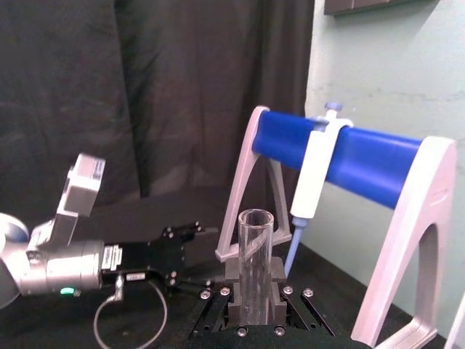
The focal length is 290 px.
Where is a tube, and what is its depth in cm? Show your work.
Position in the image: (256, 222)
Endpoints: (239, 267), (270, 267)
Size in the image = 270 - 239 = 31 px
Actual size ≈ 1.5 cm
Depth = focal length * actual size / size in the image = 290 * 1.5 / 31 = 14.0 cm
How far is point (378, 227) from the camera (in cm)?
75.9
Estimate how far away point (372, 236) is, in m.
0.779
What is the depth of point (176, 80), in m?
0.727
